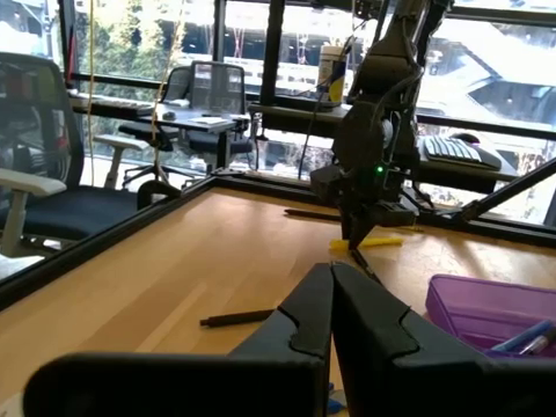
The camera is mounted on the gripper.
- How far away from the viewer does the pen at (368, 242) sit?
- 24.4 inches.
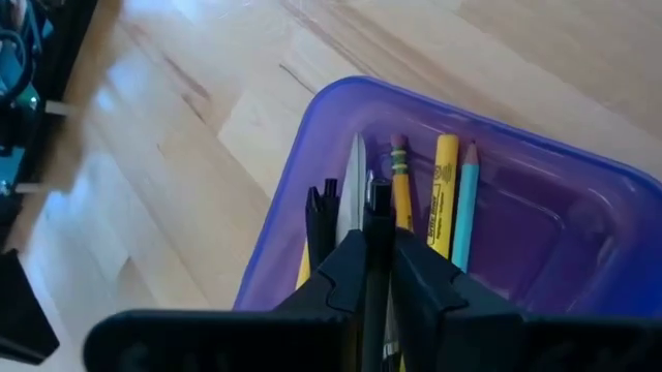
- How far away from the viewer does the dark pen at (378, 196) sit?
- 3.8 inches.
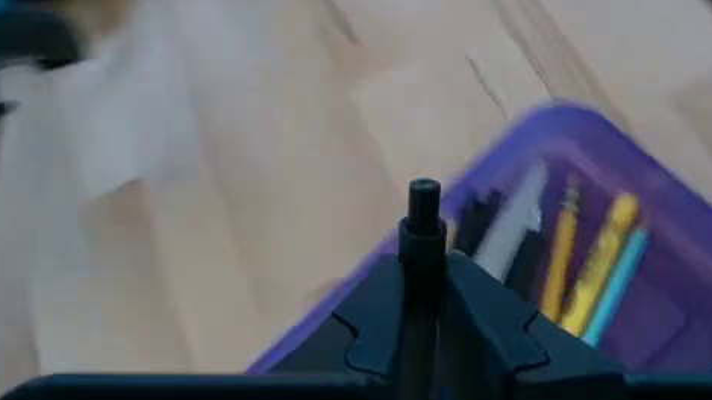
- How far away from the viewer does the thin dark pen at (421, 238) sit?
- 3.8 inches.
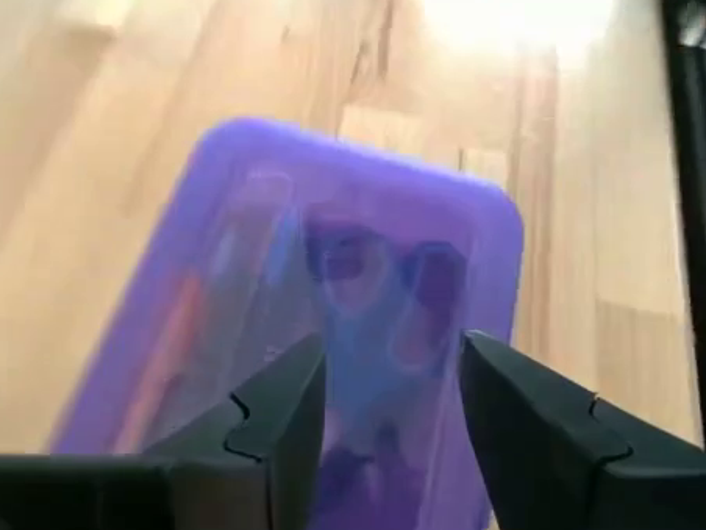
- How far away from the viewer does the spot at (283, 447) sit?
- 2.6 inches.
